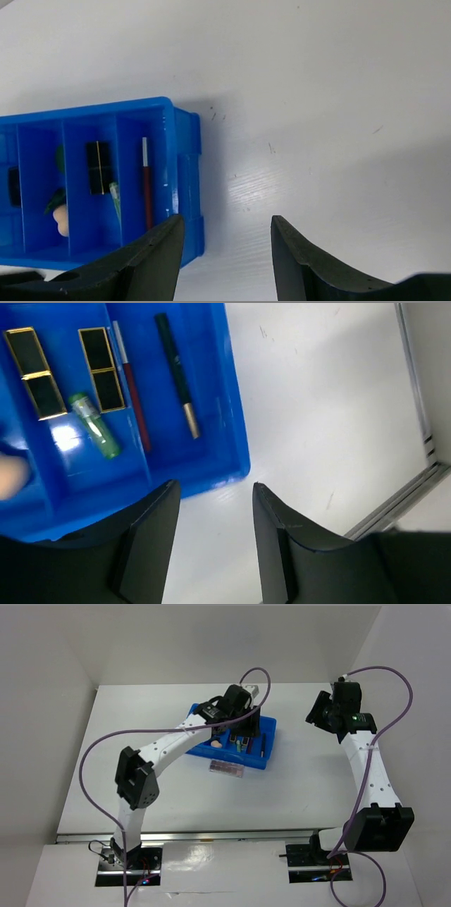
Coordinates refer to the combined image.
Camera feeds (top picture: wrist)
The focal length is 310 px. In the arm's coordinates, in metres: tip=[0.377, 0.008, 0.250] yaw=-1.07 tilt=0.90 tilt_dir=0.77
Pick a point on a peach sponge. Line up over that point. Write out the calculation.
Peach sponge: at (59, 220)
Where the gripper would land: (295, 194)
Offset right in the picture ≈ -0.326 m
Offset up in the picture ≈ -0.041 m
Picture right, in the arm's axes = (cos(yaw), sin(yaw)) = (cos(-1.07), sin(-1.07)) = (0.480, -0.877)
Picture up, in the arm's axes = (-sin(yaw), cos(yaw)) = (0.877, 0.480)
Move = offset right · picture right + offset up · picture up = -0.326 · (0.480, -0.877) + (-0.041) · (0.877, 0.480) = (-0.192, 0.266) m
New position = tip + move = (0.377, 0.008) + (-0.192, 0.266) = (0.185, 0.274) m
Distance to move = √((-0.192)² + 0.266²) = 0.328 m
Lined up to begin with (within 0.02 m)? 0.328 ≥ 0.02, so no
